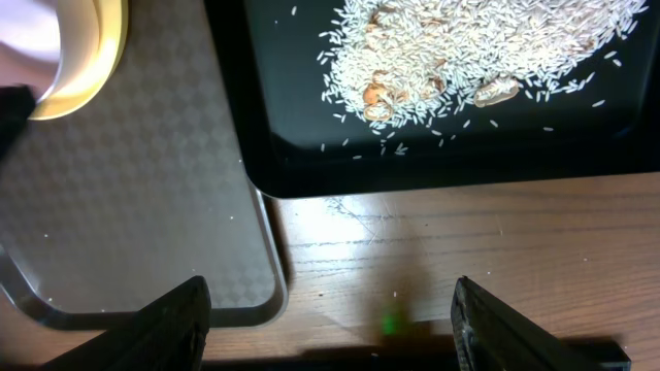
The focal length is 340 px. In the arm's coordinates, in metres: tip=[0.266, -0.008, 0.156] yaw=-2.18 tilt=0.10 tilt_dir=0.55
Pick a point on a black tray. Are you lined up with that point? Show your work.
Black tray: at (601, 140)
Going straight down, the gripper lands at: (348, 146)
Offset right in the image ≈ 0.172 m
Offset up in the image ≈ 0.010 m
Image right, in the arm's axes = (cos(yaw), sin(yaw)) = (cos(-2.18), sin(-2.18)) = (-0.572, -0.820)
Image up, in the arm's axes = (-sin(yaw), cos(yaw)) = (0.820, -0.572)
Move = offset right * image right + offset up * image up = 0.172 * (-0.572, -0.820) + 0.010 * (0.820, -0.572) = (-0.090, -0.147) m
New position = tip + move = (0.266, -0.008) + (-0.090, -0.147) = (0.176, -0.155) m
Length of the move = sqrt((-0.090)^2 + (-0.147)^2) = 0.172 m
Lined up (within 0.02 m)? 0.172 >= 0.02, so no
